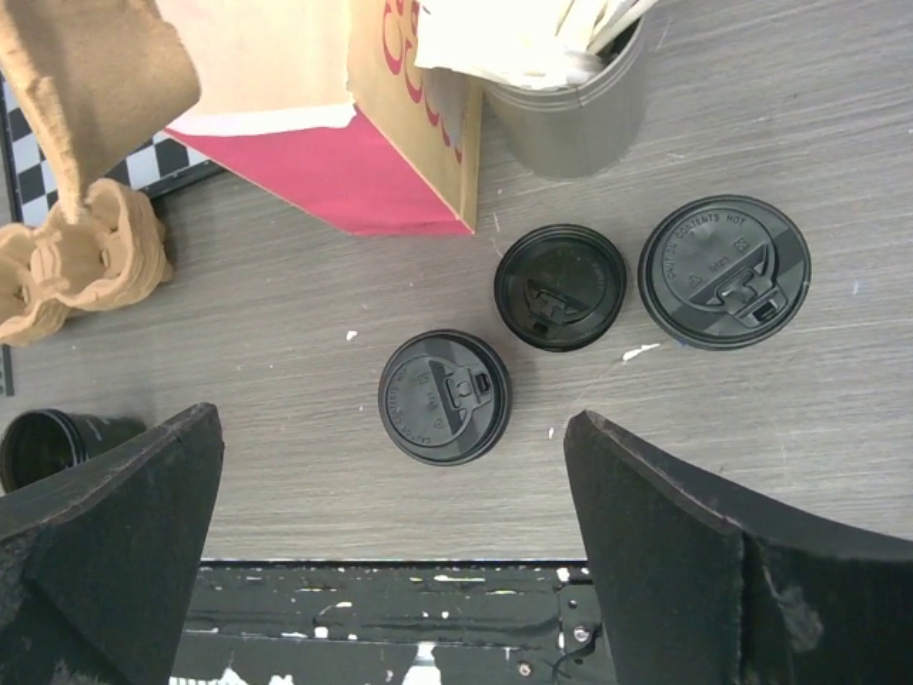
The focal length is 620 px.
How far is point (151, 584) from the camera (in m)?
0.11
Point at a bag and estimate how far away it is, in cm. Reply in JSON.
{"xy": [380, 156], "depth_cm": 32.3}
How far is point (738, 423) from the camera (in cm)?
43.1
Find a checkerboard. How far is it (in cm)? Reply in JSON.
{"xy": [161, 167], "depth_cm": 58.3}
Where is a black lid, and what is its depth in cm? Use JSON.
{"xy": [444, 384], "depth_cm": 39.9}
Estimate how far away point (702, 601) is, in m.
0.08
